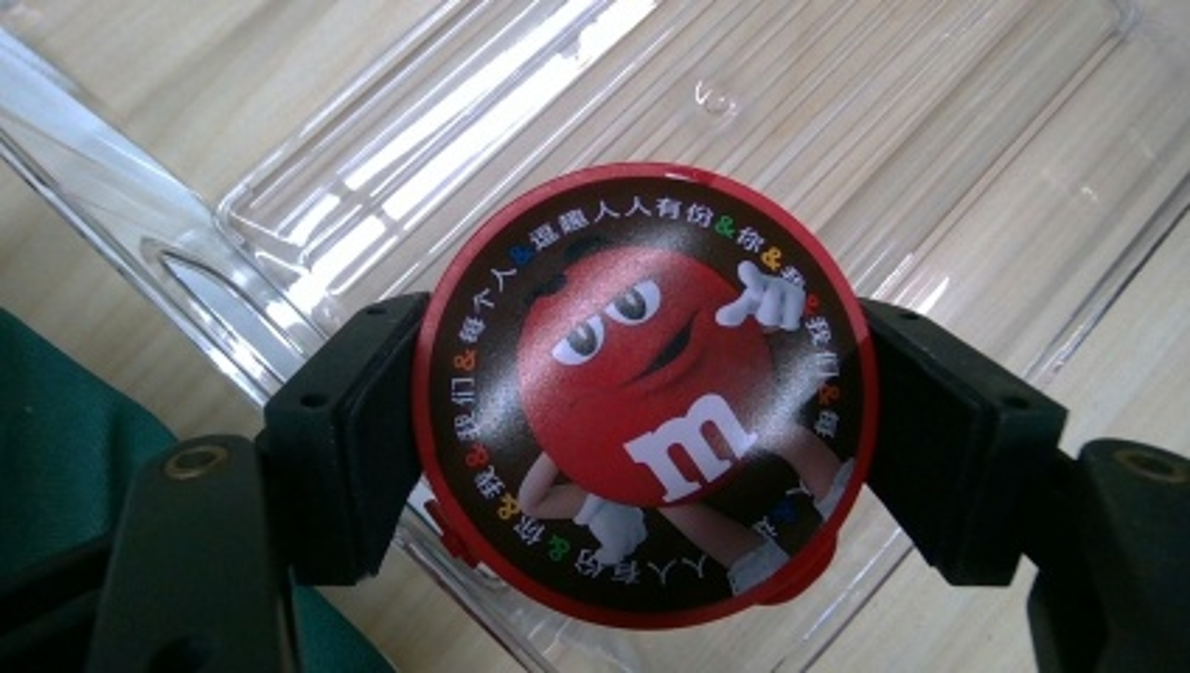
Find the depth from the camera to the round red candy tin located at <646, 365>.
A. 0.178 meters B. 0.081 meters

B. 0.081 meters

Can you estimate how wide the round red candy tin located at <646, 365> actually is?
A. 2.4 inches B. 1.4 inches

A. 2.4 inches

